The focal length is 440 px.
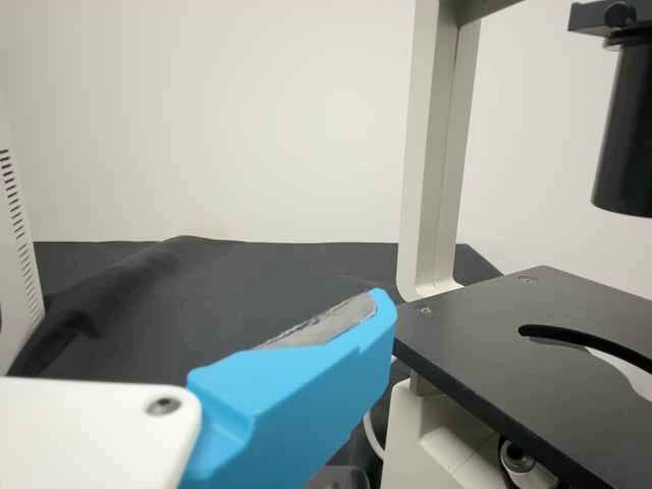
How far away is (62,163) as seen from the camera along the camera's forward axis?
102.5 cm

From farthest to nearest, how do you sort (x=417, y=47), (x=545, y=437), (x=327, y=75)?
(x=327, y=75) > (x=417, y=47) > (x=545, y=437)

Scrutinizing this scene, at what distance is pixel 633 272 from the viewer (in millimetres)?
1024

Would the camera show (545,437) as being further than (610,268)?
No

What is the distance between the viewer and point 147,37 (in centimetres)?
92.7

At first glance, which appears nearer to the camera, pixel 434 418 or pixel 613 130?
pixel 613 130

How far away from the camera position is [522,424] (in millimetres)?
185

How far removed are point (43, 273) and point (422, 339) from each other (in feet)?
2.887

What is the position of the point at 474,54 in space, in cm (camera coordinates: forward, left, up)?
(29.5, -9.7, 12.5)

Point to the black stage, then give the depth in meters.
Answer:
(530, 347), 0.240 meters

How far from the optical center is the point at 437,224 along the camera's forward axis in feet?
1.091

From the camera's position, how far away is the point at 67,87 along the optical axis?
96.9cm

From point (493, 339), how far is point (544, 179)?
32.76 inches

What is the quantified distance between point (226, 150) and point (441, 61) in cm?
76.9

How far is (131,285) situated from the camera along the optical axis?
0.719 metres

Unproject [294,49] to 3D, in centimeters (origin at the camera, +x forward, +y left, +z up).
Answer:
(91.6, 6.5, 39.9)

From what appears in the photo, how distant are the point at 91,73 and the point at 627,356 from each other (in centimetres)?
106.5

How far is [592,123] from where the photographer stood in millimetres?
923
